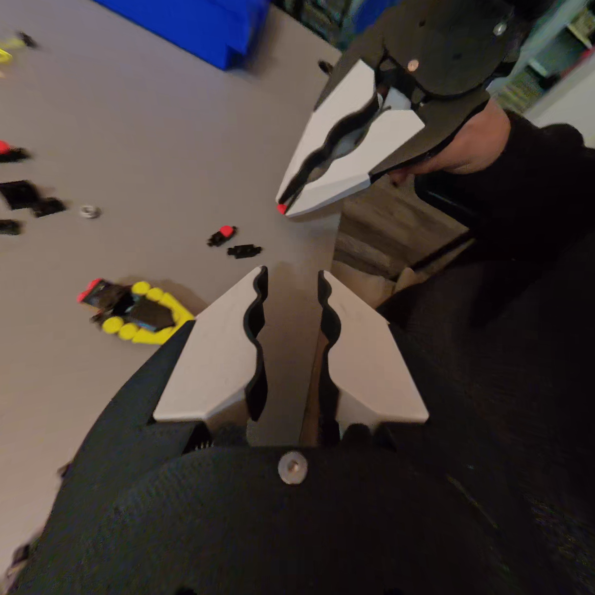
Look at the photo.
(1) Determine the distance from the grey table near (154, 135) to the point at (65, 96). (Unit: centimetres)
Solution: The distance is about 6.3 cm.
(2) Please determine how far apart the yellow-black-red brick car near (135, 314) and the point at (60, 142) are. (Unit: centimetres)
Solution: Roughly 14.8 cm in a straight line.
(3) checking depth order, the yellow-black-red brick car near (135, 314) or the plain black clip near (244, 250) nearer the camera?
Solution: The yellow-black-red brick car, by the look of it.
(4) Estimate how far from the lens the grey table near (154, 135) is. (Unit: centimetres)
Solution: It's roughly 20.9 cm from the lens.
